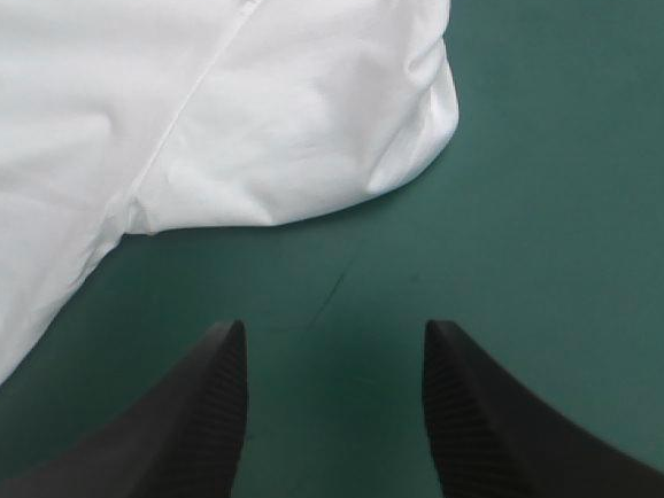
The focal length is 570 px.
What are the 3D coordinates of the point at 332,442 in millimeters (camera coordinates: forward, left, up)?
(274, 0, -90)

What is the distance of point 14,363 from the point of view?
0.917 feet

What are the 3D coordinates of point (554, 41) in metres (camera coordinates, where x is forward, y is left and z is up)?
(0.299, -0.118, 0.110)

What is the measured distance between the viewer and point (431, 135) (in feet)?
0.91

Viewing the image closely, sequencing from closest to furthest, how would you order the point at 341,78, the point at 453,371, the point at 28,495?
the point at 28,495 → the point at 453,371 → the point at 341,78

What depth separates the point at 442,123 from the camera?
0.926ft

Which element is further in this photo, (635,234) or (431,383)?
(635,234)

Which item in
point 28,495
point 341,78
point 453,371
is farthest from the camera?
point 341,78

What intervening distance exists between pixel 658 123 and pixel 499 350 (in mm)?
143

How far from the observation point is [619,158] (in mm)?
289

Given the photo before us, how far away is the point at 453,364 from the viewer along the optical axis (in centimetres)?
9.9

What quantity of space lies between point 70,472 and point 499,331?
237mm

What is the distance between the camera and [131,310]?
0.937 ft

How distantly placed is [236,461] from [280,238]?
0.18 metres

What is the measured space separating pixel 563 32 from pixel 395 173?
0.13 m

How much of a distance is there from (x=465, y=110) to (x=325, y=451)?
184 millimetres

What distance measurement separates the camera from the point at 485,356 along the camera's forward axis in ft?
0.34

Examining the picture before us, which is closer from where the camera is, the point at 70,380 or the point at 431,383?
the point at 431,383

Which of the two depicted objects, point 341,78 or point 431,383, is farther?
point 341,78

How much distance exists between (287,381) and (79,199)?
0.442 ft

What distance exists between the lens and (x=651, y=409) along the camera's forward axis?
271 mm

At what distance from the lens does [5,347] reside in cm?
28.0

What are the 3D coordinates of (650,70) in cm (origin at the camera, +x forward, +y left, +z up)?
(29.5, -16.6, 9.3)
